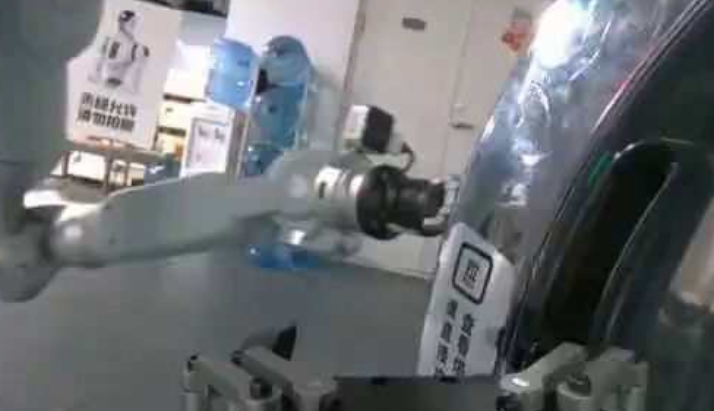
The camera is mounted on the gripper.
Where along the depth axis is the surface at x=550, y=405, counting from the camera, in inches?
4.9 in.
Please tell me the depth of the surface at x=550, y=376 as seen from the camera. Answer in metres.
0.129 m.
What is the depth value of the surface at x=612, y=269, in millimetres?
155 mm.
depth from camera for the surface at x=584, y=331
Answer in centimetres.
15.8 cm.
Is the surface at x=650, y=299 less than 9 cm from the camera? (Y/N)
N.
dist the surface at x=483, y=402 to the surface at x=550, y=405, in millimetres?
18 mm.
